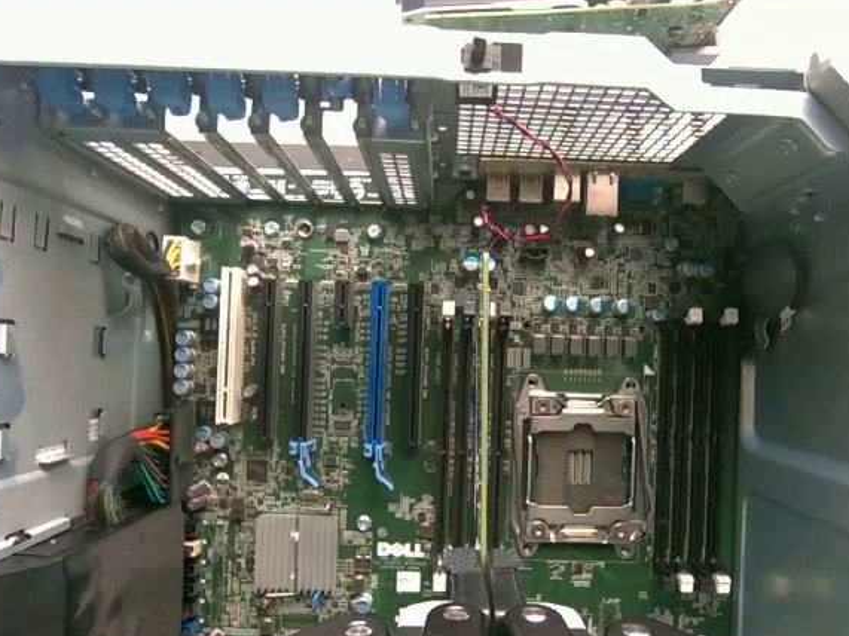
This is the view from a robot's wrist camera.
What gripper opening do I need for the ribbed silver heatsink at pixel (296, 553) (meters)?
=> approx. 0.045 meters
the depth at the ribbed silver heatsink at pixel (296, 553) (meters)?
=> approx. 0.323 meters
